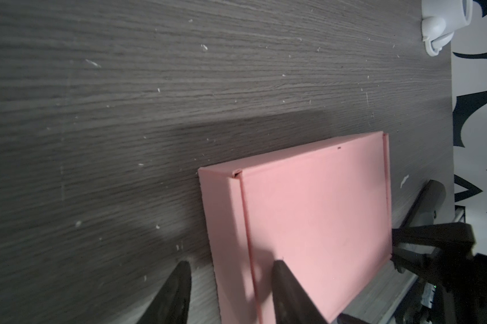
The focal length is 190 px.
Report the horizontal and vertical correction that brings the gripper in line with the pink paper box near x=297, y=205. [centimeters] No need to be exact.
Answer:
4 to the right, 2 up
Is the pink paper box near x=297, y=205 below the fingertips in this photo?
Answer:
no
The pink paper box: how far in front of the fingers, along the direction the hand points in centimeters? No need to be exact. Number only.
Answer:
2
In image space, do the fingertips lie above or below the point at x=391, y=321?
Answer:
above
